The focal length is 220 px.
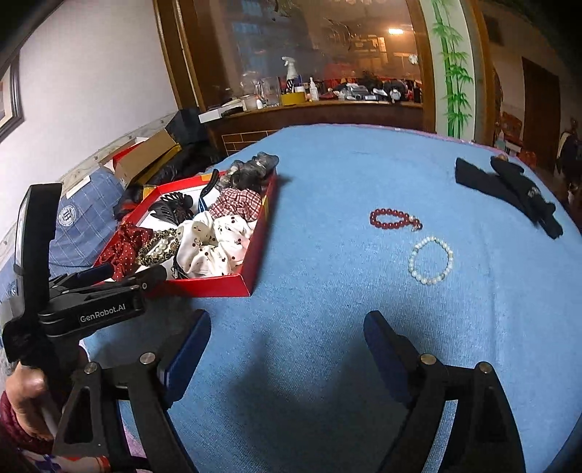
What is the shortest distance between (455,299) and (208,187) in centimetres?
35.0

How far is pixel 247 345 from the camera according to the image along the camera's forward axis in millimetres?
164

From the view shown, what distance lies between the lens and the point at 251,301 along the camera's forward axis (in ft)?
0.643

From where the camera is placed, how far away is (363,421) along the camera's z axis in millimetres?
105

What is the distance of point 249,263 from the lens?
0.675ft

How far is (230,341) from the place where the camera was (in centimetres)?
16.8

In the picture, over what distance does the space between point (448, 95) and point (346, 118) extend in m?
0.483

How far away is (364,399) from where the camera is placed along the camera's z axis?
0.116 meters

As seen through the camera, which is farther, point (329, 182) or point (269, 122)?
point (269, 122)

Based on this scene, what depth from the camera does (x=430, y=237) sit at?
0.212 meters

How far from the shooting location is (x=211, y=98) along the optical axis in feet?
3.664

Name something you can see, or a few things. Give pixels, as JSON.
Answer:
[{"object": "white bead bracelet", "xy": [431, 266]}, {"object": "red bead bracelet", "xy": [395, 218]}]

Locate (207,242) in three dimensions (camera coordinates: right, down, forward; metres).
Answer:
(-0.083, -0.009, 0.223)

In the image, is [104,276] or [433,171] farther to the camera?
[433,171]

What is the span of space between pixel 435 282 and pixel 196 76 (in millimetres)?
1529

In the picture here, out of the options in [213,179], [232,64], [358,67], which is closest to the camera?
[213,179]

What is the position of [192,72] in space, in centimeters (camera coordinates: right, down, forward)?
(-58.7, -110.5, 95.4)

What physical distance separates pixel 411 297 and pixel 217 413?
17.8 cm
